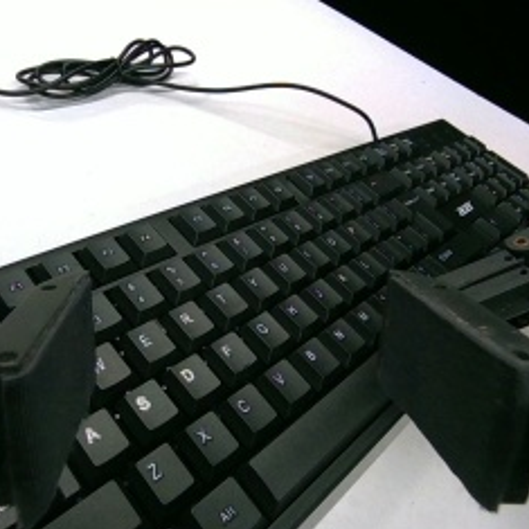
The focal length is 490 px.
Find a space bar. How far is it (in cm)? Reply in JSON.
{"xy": [289, 464], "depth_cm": 15.4}
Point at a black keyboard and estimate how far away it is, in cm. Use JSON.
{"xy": [241, 408], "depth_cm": 16.1}
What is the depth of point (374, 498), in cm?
17.4
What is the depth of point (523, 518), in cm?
18.3
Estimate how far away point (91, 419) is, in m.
0.144
